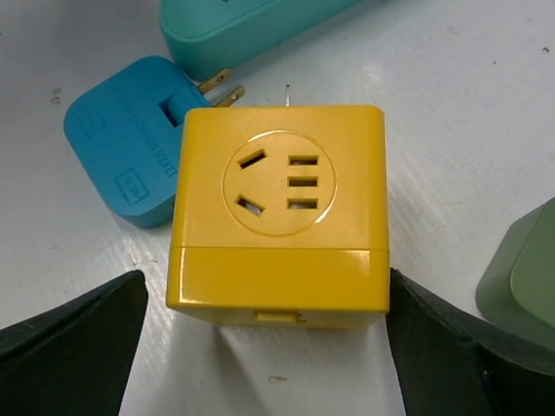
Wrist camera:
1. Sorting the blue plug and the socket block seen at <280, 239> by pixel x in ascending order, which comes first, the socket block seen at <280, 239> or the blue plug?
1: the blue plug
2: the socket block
1
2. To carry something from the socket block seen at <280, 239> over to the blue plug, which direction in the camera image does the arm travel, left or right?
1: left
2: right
1
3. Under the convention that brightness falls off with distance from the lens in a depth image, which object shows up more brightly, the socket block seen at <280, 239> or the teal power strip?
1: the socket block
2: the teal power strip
1
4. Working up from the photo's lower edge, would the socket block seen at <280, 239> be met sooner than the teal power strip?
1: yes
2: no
1
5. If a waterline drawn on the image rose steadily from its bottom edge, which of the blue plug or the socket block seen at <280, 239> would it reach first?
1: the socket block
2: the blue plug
1
